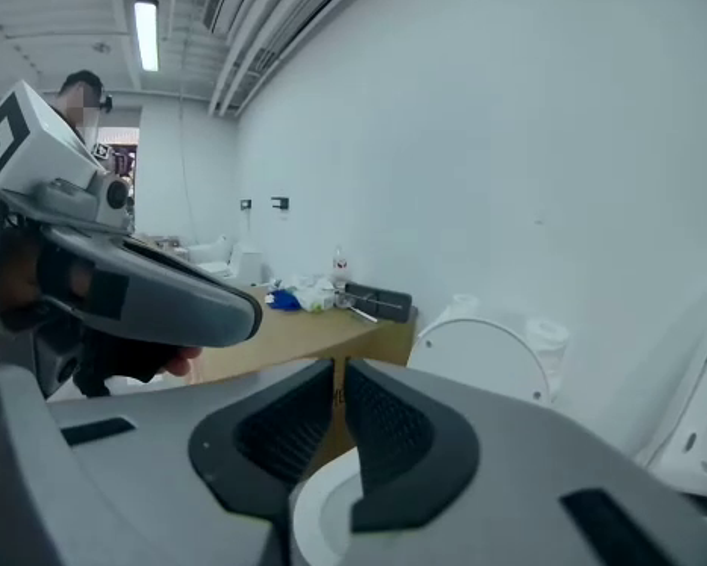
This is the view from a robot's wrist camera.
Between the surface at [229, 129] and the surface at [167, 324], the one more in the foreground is the surface at [167, 324].
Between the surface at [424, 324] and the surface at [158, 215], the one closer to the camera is the surface at [424, 324].
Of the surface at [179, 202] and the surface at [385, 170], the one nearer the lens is the surface at [385, 170].
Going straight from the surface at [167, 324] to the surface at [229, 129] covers 4.21 m.
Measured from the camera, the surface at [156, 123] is 2.23 m away.
